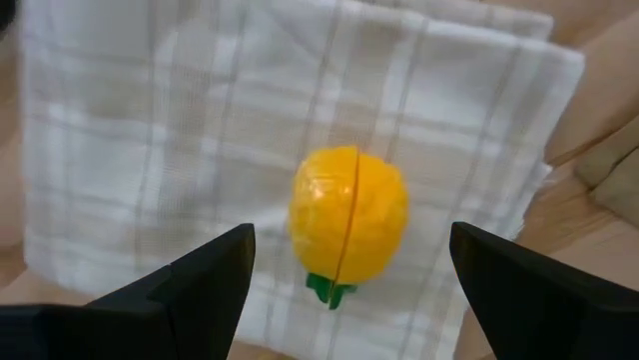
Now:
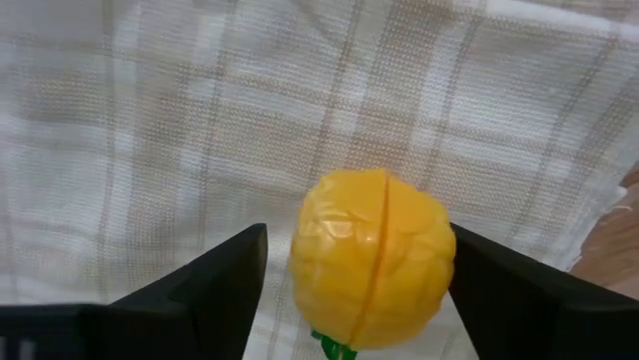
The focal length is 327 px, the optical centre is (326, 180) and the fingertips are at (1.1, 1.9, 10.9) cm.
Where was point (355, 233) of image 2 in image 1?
[336, 186]
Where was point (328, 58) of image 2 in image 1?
[312, 67]
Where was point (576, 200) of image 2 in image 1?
[508, 174]
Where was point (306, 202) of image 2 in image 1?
[299, 170]
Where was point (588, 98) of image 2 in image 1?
[507, 94]
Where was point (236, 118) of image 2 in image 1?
[243, 113]
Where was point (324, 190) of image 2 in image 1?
[313, 160]
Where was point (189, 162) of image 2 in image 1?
[207, 148]
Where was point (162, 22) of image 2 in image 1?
[190, 42]
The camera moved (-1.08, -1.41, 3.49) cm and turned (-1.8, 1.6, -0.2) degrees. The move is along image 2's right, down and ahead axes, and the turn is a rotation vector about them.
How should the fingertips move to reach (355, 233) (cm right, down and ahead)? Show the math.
Same point in image 1: (336, 186)
Lens distortion: small
With the camera's turn undone = (336, 186) rotated by (1.8, -1.6, 0.2) degrees = (327, 176)
Parallax in y = 176 - 233 = -57 px
Pixels from centre = 176 - 180 = -4 px
Depth = (focal length * move down - pixels from centre * move ahead) / parallax = (327 * (-1.41) - (-4) * 3.49) / (-57) = (-461.07 - (-13.96)) / (-57) = -447.11 / (-57) = 7.8 cm
Right of the camera = (x - centre x) * depth / focal length = (355 - 326) * 7.8 / 327 = 0.7 cm
Down from the camera = (y - centre y) * depth / focal length = (233 - 180) * 7.8 / 327 = 1.3 cm
Offset = (right, down, depth) - fingertips = (0.7, 1.3, 7.8) - (1.1, 1.9, 10.9) = (-0.4, -0.6, -3.1) cm
Between the fingers? maybe
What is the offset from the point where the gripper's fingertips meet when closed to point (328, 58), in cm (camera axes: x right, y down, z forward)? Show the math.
Same point in image 1: (312, 67)
Lens distortion: small
With the camera's turn undone = (312, 67) rotated by (1.8, -1.6, 0.2) degrees = (303, 55)
Parallax in x = 303 - 328 = -25 px
Pixels from centre = 303 - 326 = -23 px
Depth = (focal length * move right - pixels from centre * move ahead) / parallax = (327 * (-1.08) - (-23) * 3.49) / (-25) = (-353.16 - (-80.27)) / (-25) = -272.89 / (-25) = 10.9 cm
Right of the camera = (x - centre x) * depth / focal length = (328 - 326) * 10.9 / 327 = 0.1 cm
Down from the camera = (y - centre y) * depth / focal length = (58 - 180) * 10.9 / 327 = -4.1 cm
Offset = (right, down, depth) - fingertips = (0.1, -4.1, 10.9) - (1.1, 1.9, 10.9) = (-1.0, -6.0, 0.0) cm
Between the fingers? no
